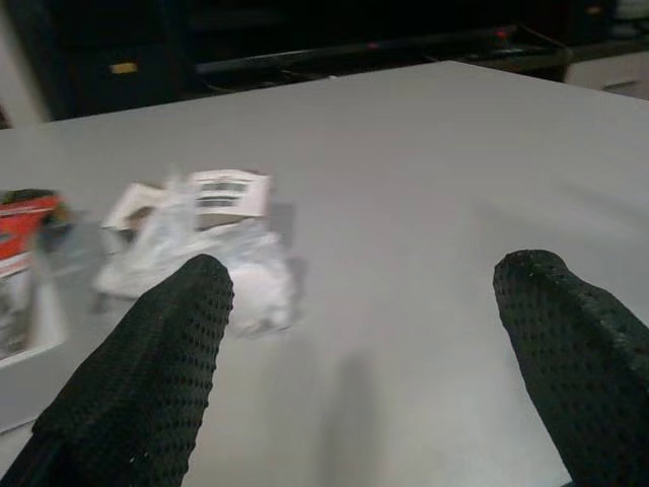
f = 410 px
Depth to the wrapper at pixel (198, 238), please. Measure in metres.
0.221 meters

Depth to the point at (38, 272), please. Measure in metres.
0.220 meters

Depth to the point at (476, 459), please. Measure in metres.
0.149 meters

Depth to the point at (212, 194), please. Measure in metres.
0.251 meters

